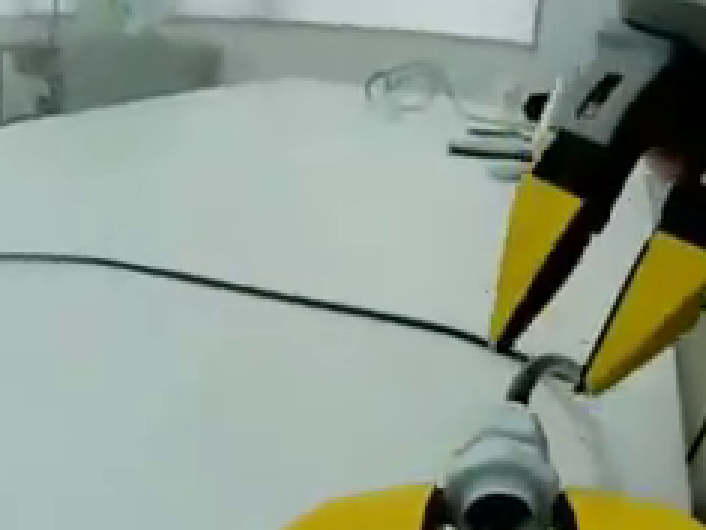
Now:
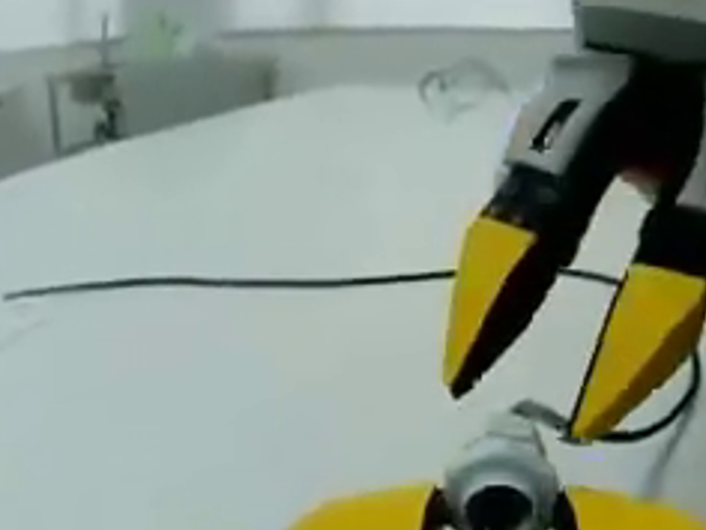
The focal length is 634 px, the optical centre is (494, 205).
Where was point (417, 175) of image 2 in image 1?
[357, 171]
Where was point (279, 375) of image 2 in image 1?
[205, 362]
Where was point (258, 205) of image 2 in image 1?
[195, 188]
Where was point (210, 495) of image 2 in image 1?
[127, 482]
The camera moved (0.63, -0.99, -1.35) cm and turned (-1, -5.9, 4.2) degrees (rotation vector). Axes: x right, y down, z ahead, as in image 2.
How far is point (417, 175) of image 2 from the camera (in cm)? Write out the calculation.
In image 1: (357, 171)
Lens distortion: small
With the camera's turn undone = (357, 171) rotated by (1, 5.9, -4.2) degrees = (421, 168)
Disparity in y = 168 − 175 = -7 px, too small to triangulate
Estimated depth ≈ 98.5 cm
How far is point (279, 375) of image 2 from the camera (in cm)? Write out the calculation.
In image 1: (205, 362)
Lens distortion: too large to triangulate
Estimated depth ≈ 42.5 cm
